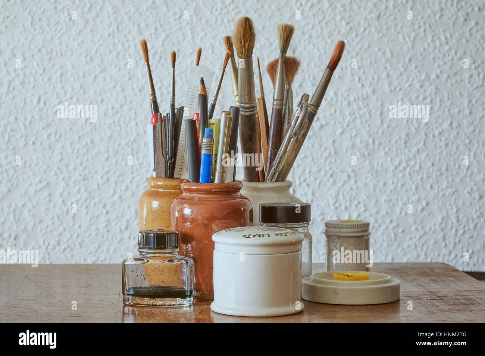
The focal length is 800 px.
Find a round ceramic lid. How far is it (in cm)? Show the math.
Location: (258, 241)
Endpoints: (212, 238), (302, 240)
Size in the image = √((302 − 212)² + (240 − 238)²) = 90 px
Physical size ≈ 6.9 cm
Depth = focal length × physical size / size in the image = 800 × 6.9 / 90 = 61.3 cm
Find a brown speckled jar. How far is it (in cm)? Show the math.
Location: (206, 222)
Endpoints: (194, 298), (216, 183)
Size in the image = √((216 − 194)² + (298 − 183)²) = 117 px
Physical size ≈ 9.6 cm
Depth = focal length × physical size / size in the image = 800 × 9.6 / 117 = 65.6 cm
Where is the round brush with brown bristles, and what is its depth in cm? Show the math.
Location: (247, 95)
Endpoints: (244, 17), (251, 181)
Size in the image = √((251 − 244)² + (181 − 17)²) = 164 px
Physical size ≈ 14.5 cm
Depth = focal length × physical size / size in the image = 800 × 14.5 / 164 = 70.7 cm
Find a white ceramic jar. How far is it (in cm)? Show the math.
Location: (257, 272)
Endpoints: (240, 315), (274, 227)
Size in the image = √((274 − 240)² + (315 − 227)²) = 94 px
Physical size ≈ 7.2 cm
Depth = focal length × physical size / size in the image = 800 × 7.2 / 94 = 61.3 cm
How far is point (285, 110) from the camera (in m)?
0.768
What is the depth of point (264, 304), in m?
0.610
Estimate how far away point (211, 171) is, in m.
0.672
